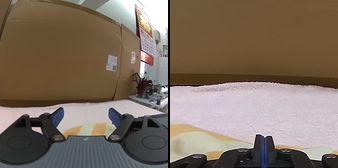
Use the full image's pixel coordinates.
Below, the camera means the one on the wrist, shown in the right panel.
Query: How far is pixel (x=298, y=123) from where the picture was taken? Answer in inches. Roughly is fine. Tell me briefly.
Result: Looking through the camera, pixel (x=298, y=123) is about 11in away.
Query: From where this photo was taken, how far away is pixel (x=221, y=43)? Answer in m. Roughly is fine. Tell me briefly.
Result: Along the camera's viewing axis, pixel (x=221, y=43) is 0.42m out.
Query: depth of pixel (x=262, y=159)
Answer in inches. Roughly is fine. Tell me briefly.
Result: The distance from the camera to pixel (x=262, y=159) is 4in.
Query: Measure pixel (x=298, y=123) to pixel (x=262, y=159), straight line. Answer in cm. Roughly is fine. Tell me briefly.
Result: distance from pixel (x=298, y=123) to pixel (x=262, y=159) is roughly 19cm
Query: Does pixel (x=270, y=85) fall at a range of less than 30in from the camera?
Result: yes
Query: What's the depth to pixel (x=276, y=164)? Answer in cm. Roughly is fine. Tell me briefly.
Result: The depth of pixel (x=276, y=164) is 9cm.
